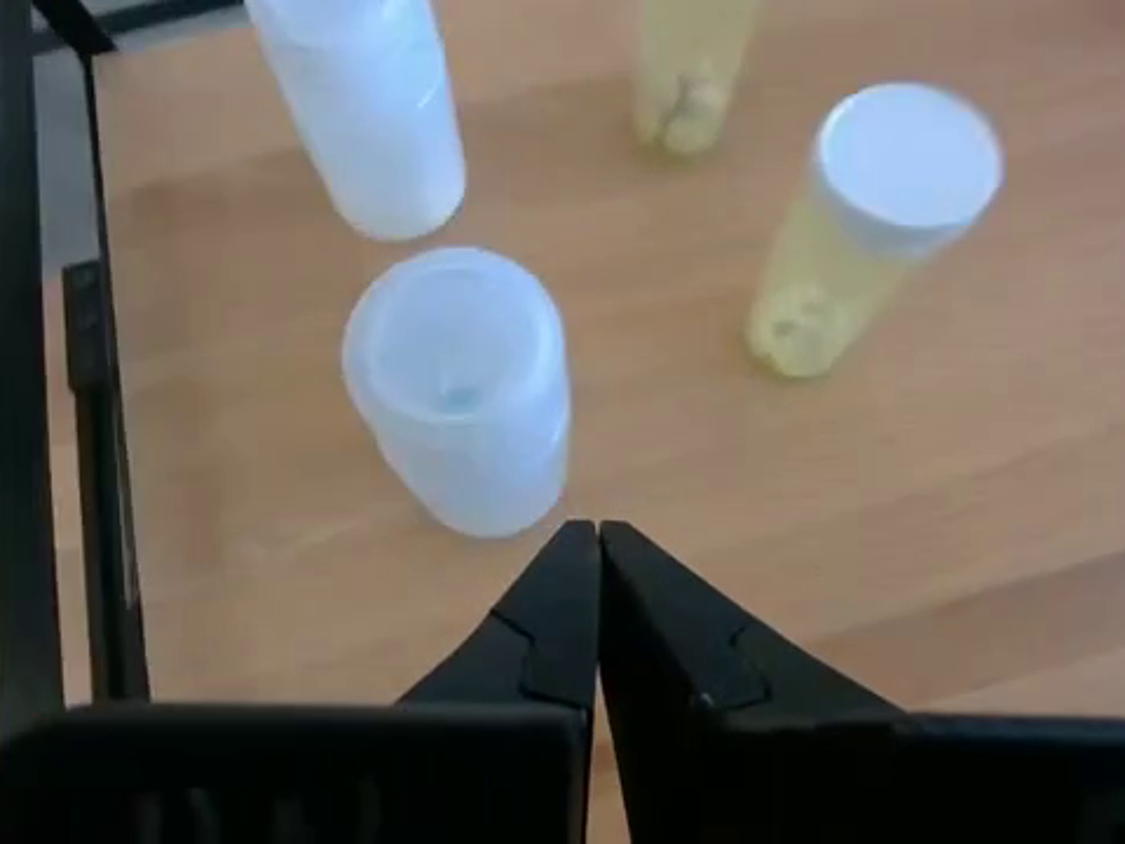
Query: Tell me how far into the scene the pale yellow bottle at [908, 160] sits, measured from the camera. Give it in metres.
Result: Relative to the camera, the pale yellow bottle at [908, 160] sits at a depth of 0.114 metres.
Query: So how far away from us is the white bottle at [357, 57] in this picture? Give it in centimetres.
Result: From the viewpoint of this photo, the white bottle at [357, 57] is 13.4 centimetres away.
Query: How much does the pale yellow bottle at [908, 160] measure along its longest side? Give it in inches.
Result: The span of the pale yellow bottle at [908, 160] along its longest direction is 2.3 inches.
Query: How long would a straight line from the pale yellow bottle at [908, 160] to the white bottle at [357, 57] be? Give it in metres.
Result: The straight-line distance between the pale yellow bottle at [908, 160] and the white bottle at [357, 57] is 0.093 metres.
